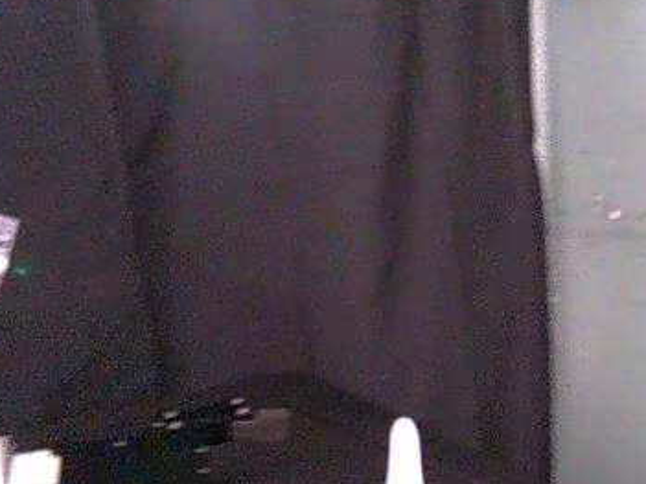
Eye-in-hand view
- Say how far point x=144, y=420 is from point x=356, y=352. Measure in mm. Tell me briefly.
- Somewhere around 276 mm.
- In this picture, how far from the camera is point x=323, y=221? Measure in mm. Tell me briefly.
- It's about 890 mm away.
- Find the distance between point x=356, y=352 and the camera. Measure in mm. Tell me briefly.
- Roughly 924 mm.
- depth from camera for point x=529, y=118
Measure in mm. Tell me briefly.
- It's 887 mm away.
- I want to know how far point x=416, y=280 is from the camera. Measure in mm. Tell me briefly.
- Maybe 918 mm.
